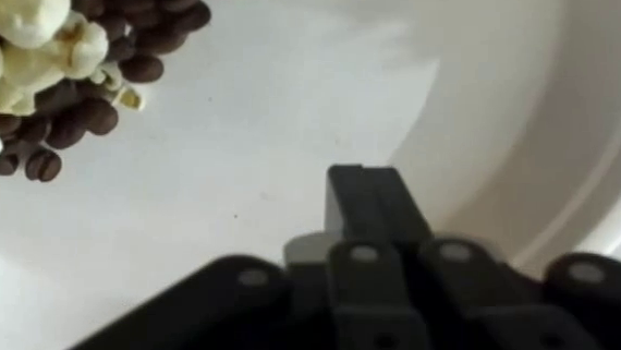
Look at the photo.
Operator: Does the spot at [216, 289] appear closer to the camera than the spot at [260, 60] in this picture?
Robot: yes
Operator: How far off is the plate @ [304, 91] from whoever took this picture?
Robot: approximately 190 mm
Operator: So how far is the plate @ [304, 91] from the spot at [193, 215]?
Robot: approximately 49 mm
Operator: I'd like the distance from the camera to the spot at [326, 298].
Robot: approximately 123 mm
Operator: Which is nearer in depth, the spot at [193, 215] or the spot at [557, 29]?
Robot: the spot at [557, 29]
